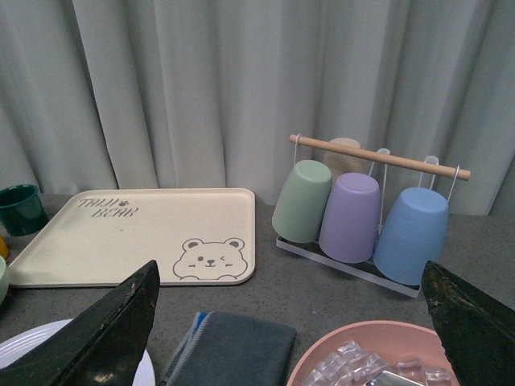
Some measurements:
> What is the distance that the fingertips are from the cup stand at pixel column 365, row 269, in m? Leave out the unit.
0.410
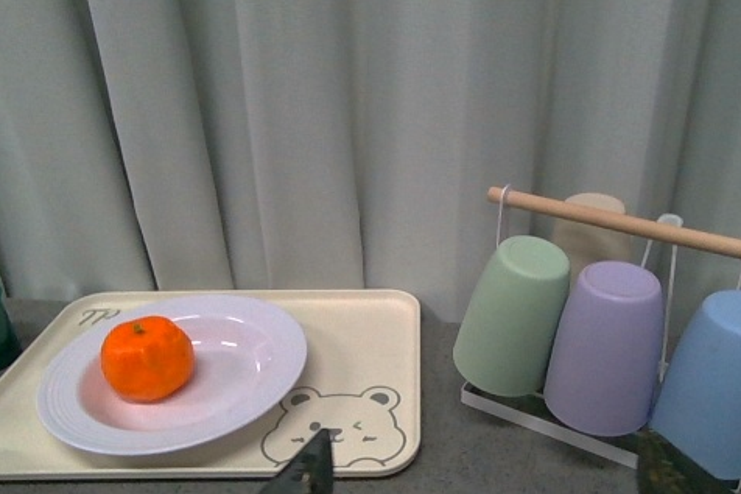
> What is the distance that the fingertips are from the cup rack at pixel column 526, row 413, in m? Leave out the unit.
0.424
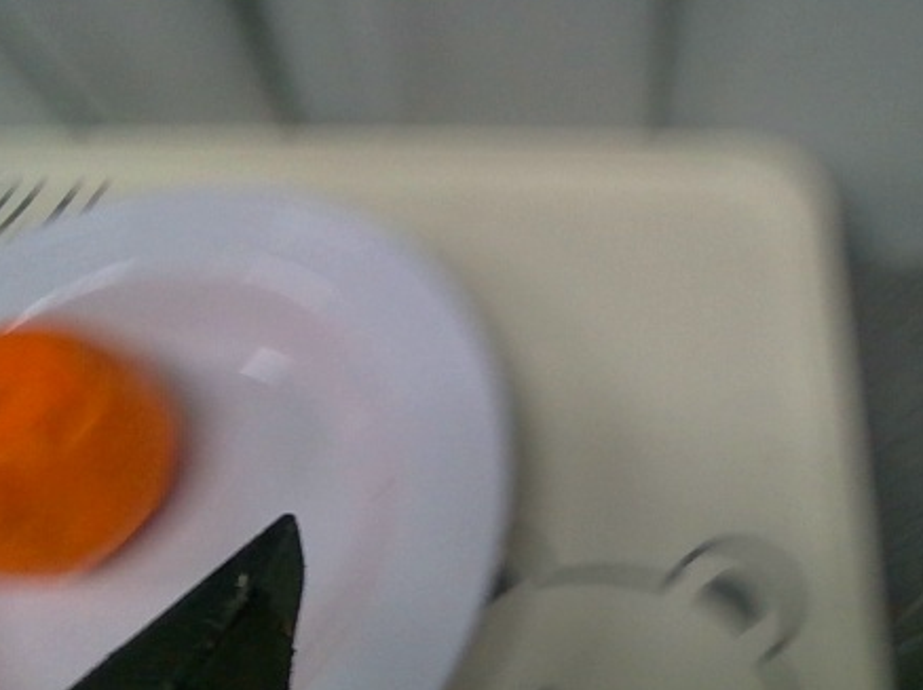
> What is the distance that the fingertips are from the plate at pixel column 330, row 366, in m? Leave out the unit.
0.194
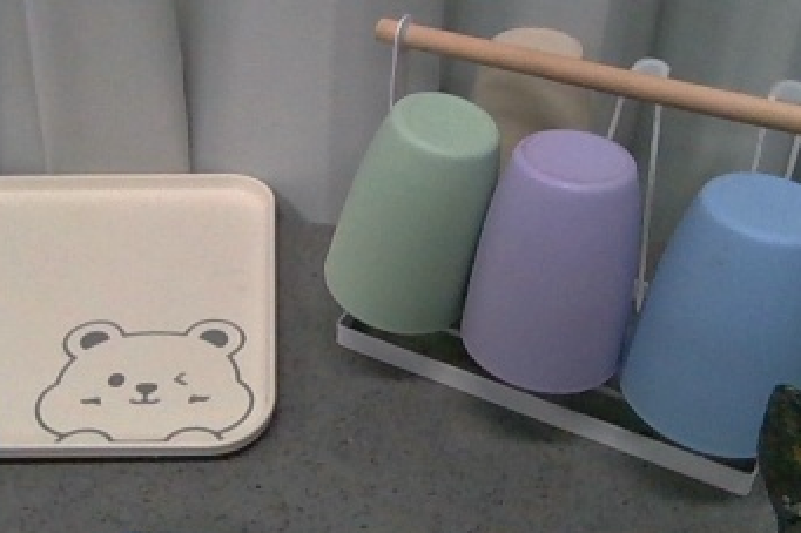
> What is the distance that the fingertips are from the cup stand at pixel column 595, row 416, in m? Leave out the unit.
0.410
